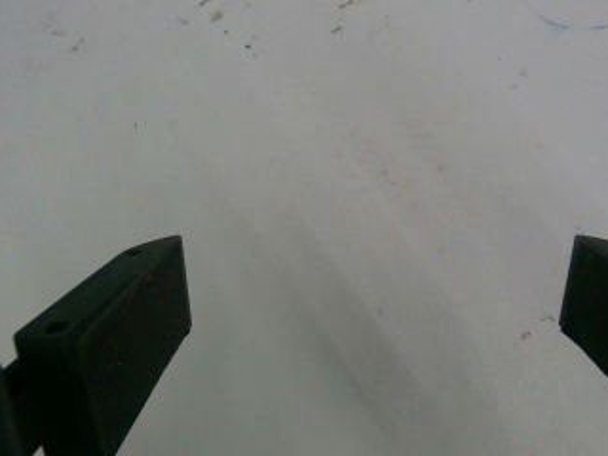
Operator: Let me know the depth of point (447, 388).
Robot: approximately 6.2 inches
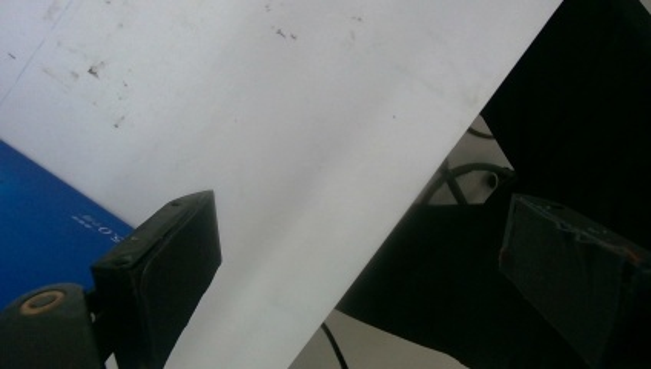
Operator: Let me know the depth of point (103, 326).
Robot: approximately 2.4 inches
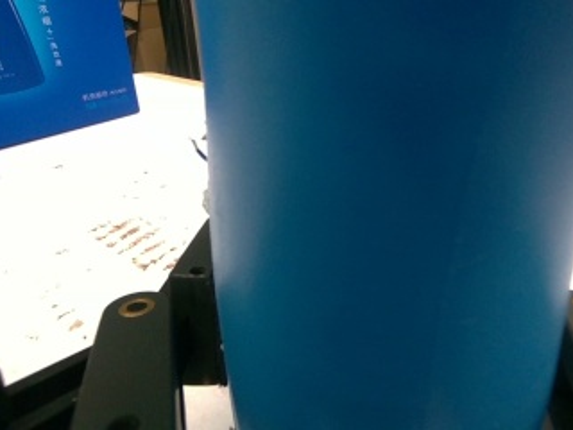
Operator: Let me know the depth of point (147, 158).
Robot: approximately 13.2 inches
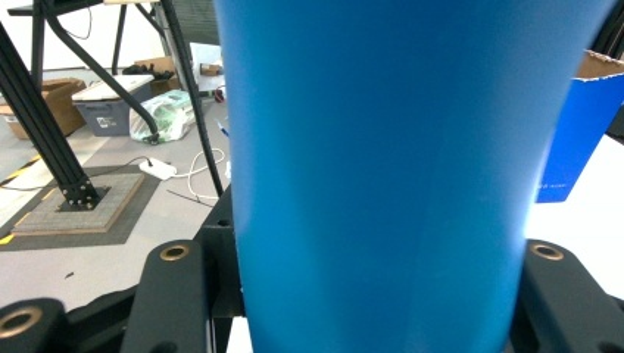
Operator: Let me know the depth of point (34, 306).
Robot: approximately 2.5 inches
